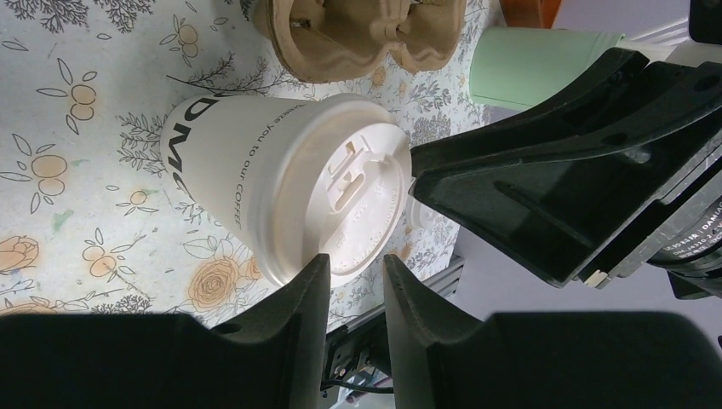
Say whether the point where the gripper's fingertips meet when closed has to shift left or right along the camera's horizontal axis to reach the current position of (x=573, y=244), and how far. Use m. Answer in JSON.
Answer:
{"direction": "right", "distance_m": 0.096}

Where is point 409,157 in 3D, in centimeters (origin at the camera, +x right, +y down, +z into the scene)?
(2.3, -2.5, 18.2)

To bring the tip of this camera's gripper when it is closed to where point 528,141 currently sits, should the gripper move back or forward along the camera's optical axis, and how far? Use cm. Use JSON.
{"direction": "forward", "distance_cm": 2.9}

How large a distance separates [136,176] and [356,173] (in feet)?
0.426

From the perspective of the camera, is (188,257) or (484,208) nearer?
(484,208)

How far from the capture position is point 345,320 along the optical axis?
440 mm

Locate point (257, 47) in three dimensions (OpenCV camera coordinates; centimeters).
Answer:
(-6.7, -10.3, 23.3)

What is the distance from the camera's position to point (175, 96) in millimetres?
203

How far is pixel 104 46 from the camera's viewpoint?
0.170 m

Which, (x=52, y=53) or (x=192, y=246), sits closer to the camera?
(x=52, y=53)

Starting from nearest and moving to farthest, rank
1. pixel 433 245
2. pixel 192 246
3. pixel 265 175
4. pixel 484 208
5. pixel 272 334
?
pixel 272 334
pixel 265 175
pixel 484 208
pixel 192 246
pixel 433 245

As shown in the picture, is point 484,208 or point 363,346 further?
point 363,346

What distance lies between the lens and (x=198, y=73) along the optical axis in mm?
209

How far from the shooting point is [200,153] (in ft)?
0.574

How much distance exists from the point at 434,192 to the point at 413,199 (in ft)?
1.007

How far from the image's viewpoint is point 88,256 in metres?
0.193

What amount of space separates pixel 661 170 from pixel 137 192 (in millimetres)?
249

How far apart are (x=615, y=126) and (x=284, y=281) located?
14.7 cm

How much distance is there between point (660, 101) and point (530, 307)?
645mm

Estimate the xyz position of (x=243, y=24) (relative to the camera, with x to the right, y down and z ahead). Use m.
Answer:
(-0.073, -0.112, 0.220)

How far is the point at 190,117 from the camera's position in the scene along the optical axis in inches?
7.54

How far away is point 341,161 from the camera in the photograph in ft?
0.469

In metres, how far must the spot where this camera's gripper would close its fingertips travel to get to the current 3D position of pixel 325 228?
0.017

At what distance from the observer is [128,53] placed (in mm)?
179

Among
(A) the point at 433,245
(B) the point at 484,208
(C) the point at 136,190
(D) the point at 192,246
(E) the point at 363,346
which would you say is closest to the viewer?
(B) the point at 484,208

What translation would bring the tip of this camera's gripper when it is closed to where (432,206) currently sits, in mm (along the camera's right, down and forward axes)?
(34, -20, 16)

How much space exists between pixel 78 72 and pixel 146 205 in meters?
0.075
